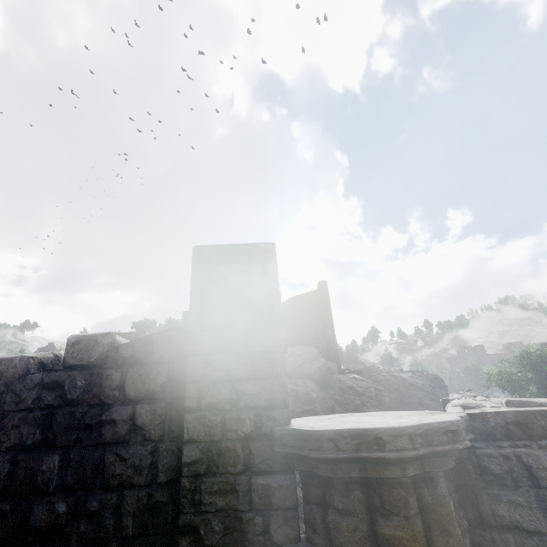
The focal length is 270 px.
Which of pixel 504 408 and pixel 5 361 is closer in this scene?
pixel 504 408

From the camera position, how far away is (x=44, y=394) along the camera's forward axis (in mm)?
3764

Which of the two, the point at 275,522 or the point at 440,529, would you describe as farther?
the point at 275,522

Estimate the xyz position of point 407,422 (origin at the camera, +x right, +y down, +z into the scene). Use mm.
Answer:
(1314, 1466, 2688)

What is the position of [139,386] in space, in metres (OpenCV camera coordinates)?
(-1.84, 1.56, 3.76)

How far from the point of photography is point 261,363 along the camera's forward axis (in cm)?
358

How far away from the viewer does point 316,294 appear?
39.3 meters

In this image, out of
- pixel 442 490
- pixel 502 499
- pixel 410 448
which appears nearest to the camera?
pixel 410 448

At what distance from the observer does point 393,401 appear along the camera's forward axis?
2934cm

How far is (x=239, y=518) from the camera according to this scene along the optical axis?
296cm

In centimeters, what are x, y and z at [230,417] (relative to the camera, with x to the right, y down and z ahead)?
(-53, 176, 334)

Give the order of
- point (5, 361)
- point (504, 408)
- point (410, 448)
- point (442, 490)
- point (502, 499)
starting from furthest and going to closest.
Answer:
1. point (5, 361)
2. point (504, 408)
3. point (502, 499)
4. point (442, 490)
5. point (410, 448)

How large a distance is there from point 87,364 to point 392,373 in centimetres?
3776

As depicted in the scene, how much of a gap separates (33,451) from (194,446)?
2167 millimetres

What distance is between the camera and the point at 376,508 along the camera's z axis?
2.57m

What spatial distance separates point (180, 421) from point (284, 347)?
166 cm

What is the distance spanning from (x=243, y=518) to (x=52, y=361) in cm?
372

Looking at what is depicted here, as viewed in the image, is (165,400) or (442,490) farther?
(165,400)

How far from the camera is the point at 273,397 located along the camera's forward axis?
342 centimetres

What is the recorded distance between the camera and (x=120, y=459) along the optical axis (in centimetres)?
344

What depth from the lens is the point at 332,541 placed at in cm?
263

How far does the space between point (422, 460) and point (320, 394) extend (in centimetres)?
2499

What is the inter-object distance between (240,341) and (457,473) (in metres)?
2.98
